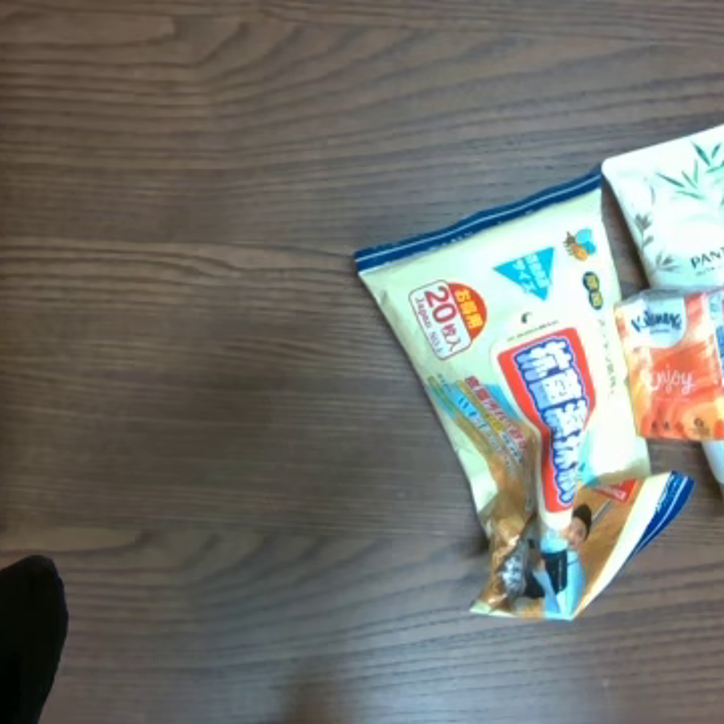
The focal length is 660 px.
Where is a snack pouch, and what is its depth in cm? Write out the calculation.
Location: (497, 288)
Edges: (475, 215), (599, 590)
Apparent size = sqrt((599 - 475)**2 + (590 - 215)**2) = 395 px
True size ~ 19.8 cm
Depth = focal length * true size / apparent size = 660 * 19.8 / 395 = 33.1 cm
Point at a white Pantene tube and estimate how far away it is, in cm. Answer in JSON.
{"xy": [680, 182], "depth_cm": 34.3}
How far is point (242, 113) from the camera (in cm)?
35.6
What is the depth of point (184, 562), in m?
0.37
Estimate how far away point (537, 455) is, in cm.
33.4
